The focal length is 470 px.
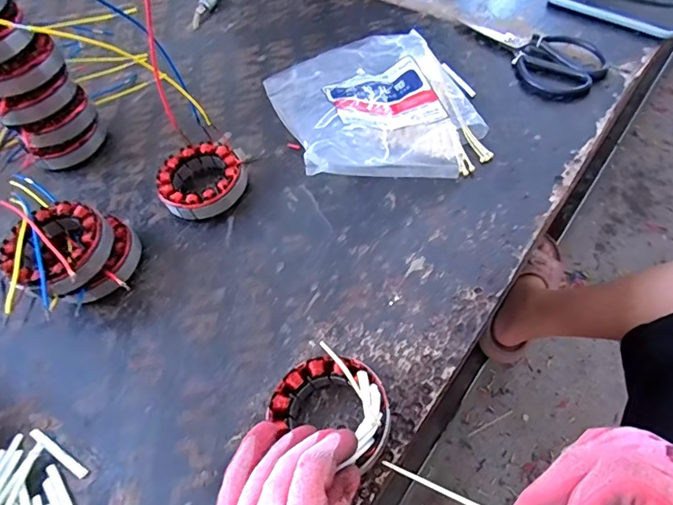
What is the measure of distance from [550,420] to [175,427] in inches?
28.46

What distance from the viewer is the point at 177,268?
0.461 meters

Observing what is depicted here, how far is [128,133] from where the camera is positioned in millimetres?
597

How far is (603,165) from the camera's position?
0.918 metres

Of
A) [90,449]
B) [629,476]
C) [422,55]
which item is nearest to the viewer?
[629,476]

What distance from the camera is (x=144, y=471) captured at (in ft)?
1.193

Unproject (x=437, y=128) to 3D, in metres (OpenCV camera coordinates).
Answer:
(0.106, -0.130, 0.482)

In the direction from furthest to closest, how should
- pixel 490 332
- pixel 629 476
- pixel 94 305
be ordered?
pixel 490 332, pixel 94 305, pixel 629 476

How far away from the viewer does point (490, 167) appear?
18.41 inches

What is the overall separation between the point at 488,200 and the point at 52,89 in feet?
1.505

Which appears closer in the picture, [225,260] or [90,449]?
[90,449]

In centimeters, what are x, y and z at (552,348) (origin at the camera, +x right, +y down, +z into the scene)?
(43.4, 19.3, 90.2)

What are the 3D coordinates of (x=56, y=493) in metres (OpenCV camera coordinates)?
(-0.205, 0.178, 0.362)

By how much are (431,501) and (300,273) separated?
595mm

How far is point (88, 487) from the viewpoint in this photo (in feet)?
1.193

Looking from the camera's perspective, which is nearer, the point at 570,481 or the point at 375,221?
the point at 570,481

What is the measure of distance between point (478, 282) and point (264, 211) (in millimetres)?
227

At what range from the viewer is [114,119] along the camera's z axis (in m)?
0.619

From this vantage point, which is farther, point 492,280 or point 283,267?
point 283,267

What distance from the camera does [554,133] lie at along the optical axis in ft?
1.558

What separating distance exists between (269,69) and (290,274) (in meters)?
0.317

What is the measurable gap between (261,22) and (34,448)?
1.892ft

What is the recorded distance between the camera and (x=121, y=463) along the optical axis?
37.1 cm
